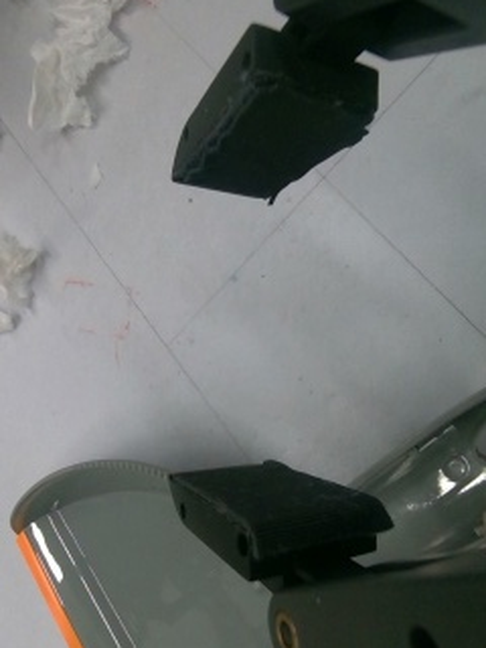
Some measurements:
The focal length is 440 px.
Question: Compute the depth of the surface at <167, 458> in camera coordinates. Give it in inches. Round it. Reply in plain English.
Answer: Along the camera's viewing axis, the surface at <167, 458> is 8 in out.

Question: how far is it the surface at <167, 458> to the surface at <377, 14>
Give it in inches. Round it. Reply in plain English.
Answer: The straight-line distance between the surface at <167, 458> and the surface at <377, 14> is 7 in.

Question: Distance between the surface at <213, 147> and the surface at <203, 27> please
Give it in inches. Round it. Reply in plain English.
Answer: The surface at <213, 147> and the surface at <203, 27> are 5 in apart.

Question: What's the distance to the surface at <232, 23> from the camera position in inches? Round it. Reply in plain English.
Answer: Relative to the camera, the surface at <232, 23> sits at a depth of 7 in.

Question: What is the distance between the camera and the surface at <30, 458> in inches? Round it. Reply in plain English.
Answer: From the look of it, the surface at <30, 458> is 9 in from the camera.

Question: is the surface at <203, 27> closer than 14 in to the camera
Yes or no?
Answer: yes

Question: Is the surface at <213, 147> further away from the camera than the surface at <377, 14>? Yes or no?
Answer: yes

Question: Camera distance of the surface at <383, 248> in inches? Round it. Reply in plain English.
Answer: From the viewpoint of this photo, the surface at <383, 248> is 6 in away.

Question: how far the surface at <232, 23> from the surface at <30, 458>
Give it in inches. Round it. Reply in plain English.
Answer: The distance from the surface at <232, 23> to the surface at <30, 458> is 9 in.

